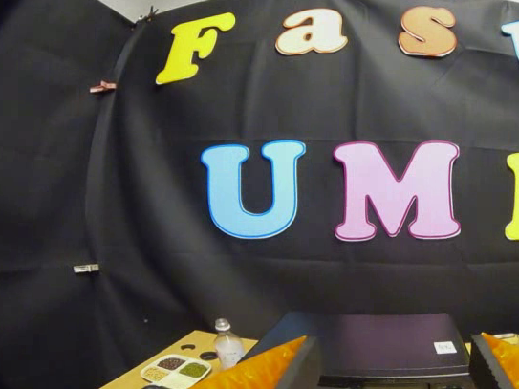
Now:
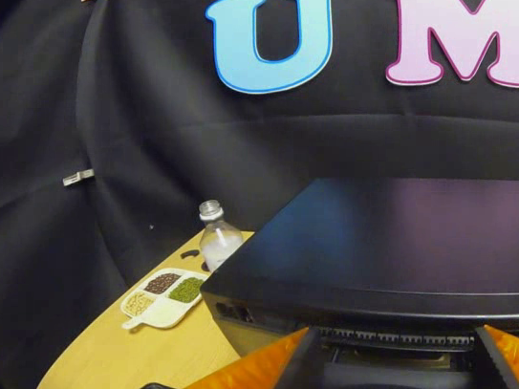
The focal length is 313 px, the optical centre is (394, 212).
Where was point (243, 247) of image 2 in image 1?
[253, 349]
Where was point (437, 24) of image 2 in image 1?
[372, 191]
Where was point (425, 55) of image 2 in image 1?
[363, 218]
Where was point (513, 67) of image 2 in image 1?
[428, 223]
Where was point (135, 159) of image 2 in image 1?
[139, 267]
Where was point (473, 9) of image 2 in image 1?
[399, 176]
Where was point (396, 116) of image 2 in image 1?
[342, 262]
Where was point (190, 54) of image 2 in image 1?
[187, 187]
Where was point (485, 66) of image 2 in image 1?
[406, 224]
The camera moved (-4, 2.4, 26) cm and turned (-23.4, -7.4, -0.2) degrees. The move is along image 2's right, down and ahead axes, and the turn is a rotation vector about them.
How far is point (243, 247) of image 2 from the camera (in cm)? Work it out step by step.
In image 1: (253, 349)
Lens distortion: too large to triangulate
Estimated depth ≈ 21.7 cm
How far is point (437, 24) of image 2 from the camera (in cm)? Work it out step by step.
In image 1: (372, 191)
Lens distortion: too large to triangulate
Estimated depth ≈ 53.0 cm
